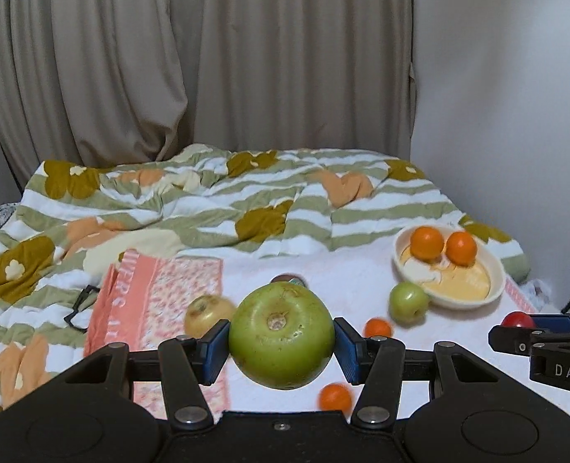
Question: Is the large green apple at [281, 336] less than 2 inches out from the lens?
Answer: nope

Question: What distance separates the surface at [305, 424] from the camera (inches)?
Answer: 2.3 inches

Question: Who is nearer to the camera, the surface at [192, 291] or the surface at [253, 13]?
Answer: the surface at [192, 291]

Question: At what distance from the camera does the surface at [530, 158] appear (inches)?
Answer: 29.7 inches

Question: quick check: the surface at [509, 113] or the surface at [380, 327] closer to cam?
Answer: the surface at [380, 327]

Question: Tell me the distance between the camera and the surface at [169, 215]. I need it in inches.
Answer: 37.9 inches

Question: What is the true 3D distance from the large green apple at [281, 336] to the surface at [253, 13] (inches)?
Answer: 56.7 inches

